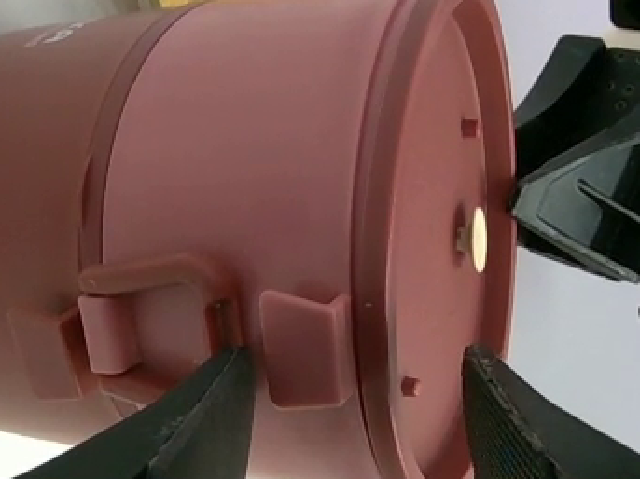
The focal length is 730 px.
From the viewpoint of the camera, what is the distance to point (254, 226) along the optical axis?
14.9 cm

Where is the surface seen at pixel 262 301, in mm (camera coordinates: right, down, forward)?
(-11, 12, 144)

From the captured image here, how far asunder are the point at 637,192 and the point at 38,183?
21.8 cm

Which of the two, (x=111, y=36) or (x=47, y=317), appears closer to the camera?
(x=47, y=317)

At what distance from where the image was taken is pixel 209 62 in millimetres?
168

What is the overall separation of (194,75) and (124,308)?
55 millimetres

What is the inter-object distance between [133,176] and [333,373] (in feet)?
0.210

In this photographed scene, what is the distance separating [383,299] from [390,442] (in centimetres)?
3.4

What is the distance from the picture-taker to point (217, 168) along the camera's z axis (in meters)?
0.155

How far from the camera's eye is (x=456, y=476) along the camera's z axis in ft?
0.655

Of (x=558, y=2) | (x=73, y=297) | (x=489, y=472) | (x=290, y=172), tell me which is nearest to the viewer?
(x=489, y=472)

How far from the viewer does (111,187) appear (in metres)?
0.167

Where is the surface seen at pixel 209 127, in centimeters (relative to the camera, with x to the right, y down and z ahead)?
(-2.4, -2.4, 15.9)

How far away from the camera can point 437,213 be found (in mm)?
203

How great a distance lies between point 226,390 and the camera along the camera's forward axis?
0.402 ft

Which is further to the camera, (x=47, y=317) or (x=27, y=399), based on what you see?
(x=27, y=399)

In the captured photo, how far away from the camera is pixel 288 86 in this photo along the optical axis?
0.155m

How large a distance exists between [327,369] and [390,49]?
66 mm

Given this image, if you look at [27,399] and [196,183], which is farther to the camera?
[27,399]

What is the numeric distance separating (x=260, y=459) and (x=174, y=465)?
8.2 cm

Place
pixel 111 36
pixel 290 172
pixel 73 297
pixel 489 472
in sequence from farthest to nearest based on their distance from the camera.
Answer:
1. pixel 111 36
2. pixel 73 297
3. pixel 290 172
4. pixel 489 472

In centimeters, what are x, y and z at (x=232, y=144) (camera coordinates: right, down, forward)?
(-1.8, -2.0, 15.5)

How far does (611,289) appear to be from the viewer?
2.752 ft
